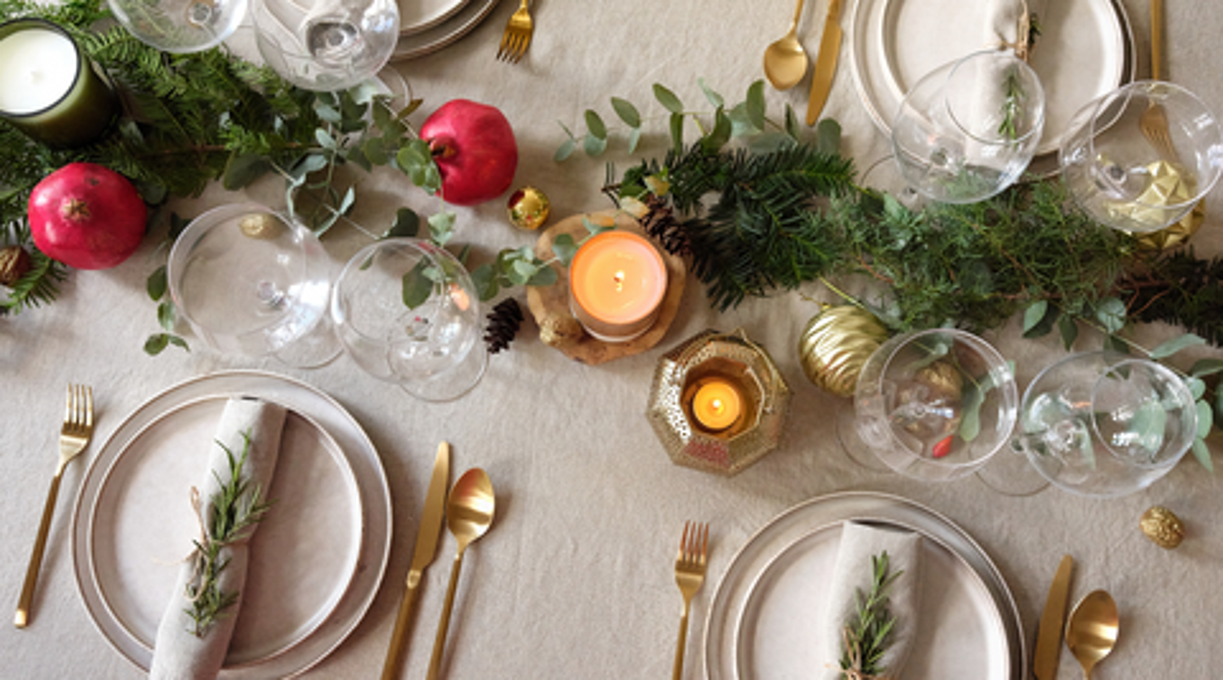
Input: Give your best guess for how wide the gold votive holder seen at (750, 403) is. Round it.
Output: 10 cm
Input: The wine glass seen at (1107, 424) width? Round it.
Output: 11 cm
Input: To grasp the red pomegranate seen at (87, 217), what opening width is needed? Round it.
Output: 8 cm
